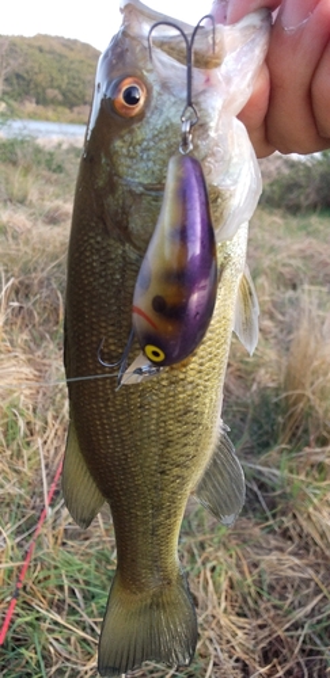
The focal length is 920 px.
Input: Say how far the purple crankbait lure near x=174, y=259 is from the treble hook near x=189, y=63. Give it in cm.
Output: 5.7
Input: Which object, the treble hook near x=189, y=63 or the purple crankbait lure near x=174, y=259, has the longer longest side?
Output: purple crankbait lure
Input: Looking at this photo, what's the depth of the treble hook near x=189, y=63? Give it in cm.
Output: 24.0
